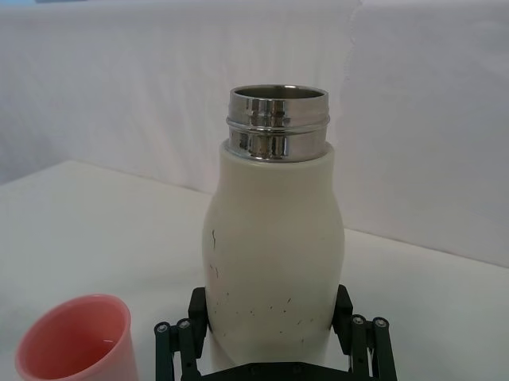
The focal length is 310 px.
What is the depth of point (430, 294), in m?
0.34
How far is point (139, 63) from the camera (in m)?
0.48
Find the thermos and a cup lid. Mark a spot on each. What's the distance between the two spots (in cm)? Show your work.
Thermos: at (273, 254), depth: about 12.0 cm
Cup lid: at (76, 339), depth: about 23.6 cm
Offset in the image plane: about 16.8 cm
Depth offset = 23.6 - 12.0 = 11.6 cm
Distance = sqrt(offset in the image plane^2 + depth offset^2) = sqrt(16.8^2 + 11.6^2) = 20.4 cm
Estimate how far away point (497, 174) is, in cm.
33.7
